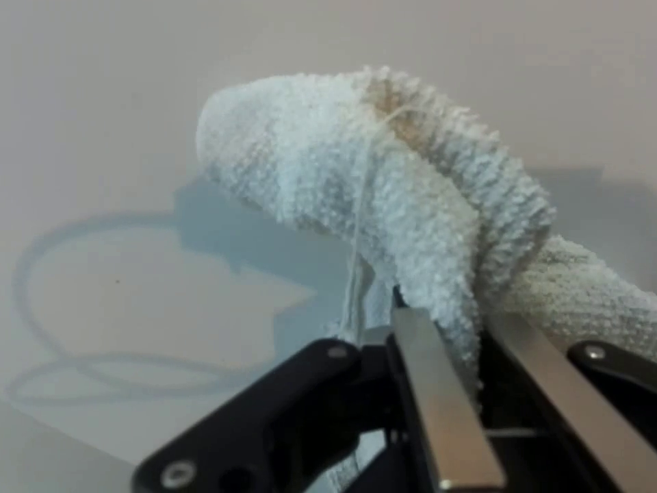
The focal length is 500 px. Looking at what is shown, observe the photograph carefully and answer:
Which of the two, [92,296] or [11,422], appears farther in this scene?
[11,422]

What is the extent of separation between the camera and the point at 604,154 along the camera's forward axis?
0.198m

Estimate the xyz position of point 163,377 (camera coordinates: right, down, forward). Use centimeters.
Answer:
(-9.9, 7.9, 30.5)

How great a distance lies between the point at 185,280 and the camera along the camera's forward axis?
264 mm

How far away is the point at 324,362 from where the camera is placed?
11.3cm

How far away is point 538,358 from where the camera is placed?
11.5cm

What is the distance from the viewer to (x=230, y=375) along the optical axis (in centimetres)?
29.2

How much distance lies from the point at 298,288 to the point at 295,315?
1.8 cm

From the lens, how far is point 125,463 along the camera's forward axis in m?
0.359

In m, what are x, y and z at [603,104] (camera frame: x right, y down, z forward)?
(0.105, -0.054, 0.189)

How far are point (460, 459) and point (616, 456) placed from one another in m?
0.026

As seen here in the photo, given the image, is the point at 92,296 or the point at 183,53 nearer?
the point at 183,53

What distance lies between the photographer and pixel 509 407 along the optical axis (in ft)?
0.405

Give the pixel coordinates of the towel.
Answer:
(339, 157)

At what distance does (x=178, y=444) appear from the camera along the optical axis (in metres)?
0.087

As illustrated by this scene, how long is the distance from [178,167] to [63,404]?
0.203 metres

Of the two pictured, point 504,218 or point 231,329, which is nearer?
point 504,218

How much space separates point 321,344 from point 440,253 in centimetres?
3.8
